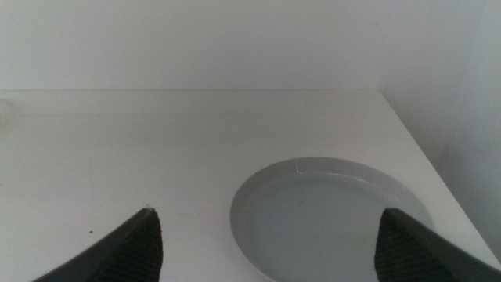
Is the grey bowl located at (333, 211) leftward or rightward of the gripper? right
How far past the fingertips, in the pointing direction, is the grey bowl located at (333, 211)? approx. 213 millimetres
